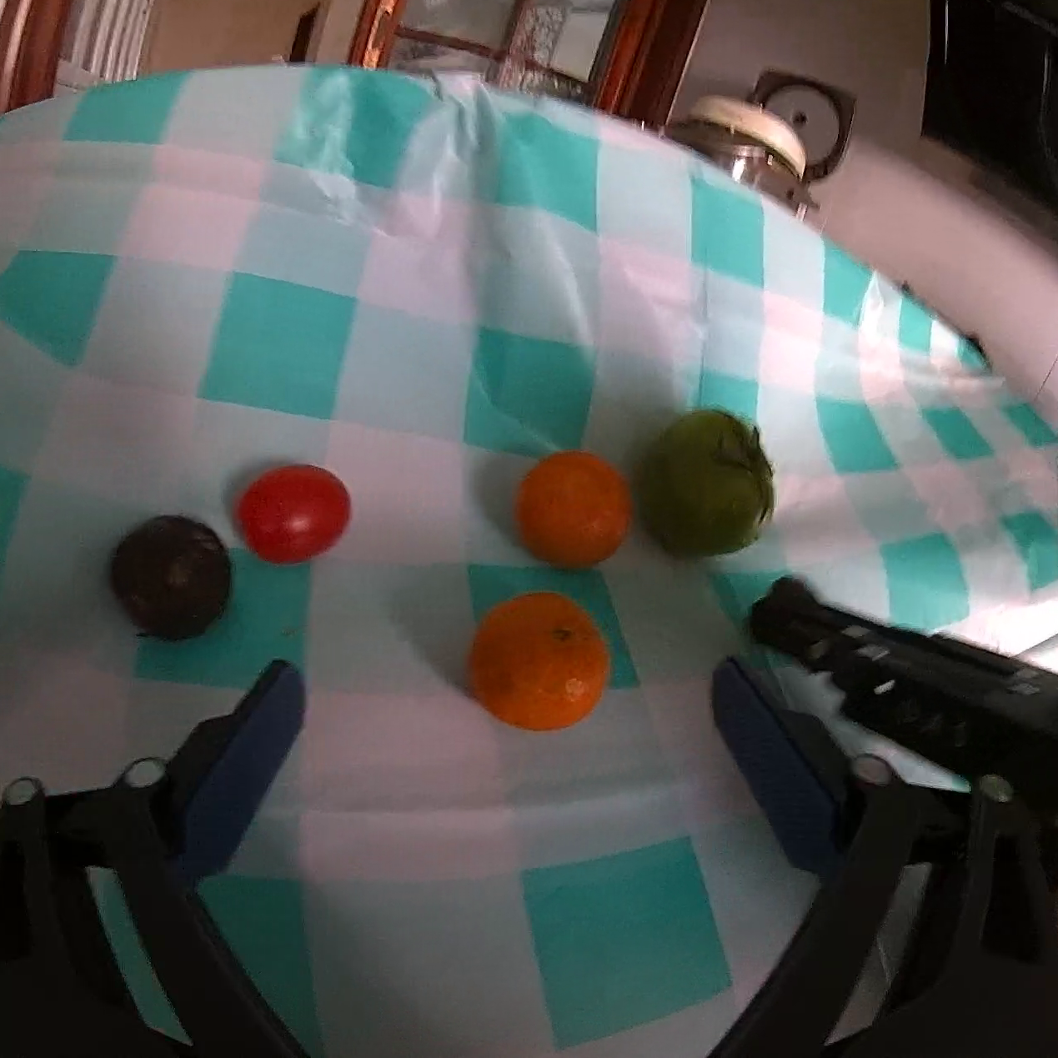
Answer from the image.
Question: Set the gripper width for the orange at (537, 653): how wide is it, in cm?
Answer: about 3.9 cm

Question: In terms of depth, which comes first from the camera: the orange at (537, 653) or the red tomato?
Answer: the orange

